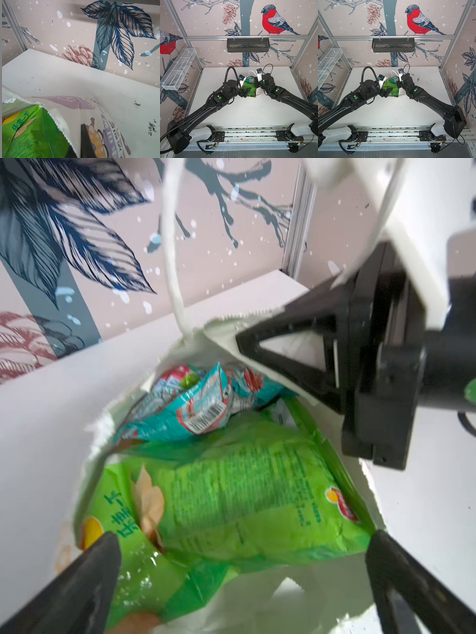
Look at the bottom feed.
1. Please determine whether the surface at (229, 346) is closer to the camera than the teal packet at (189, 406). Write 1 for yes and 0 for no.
1
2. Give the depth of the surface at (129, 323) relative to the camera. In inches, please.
The camera is 23.3 inches from the surface at (129, 323).
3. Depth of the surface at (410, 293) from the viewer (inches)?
Roughly 4.2 inches from the viewpoint.
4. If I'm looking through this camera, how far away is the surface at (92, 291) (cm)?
Approximately 50.8 centimeters.
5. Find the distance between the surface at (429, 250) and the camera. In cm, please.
Its depth is about 8.8 centimeters.
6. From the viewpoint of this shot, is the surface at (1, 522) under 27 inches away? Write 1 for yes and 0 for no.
1
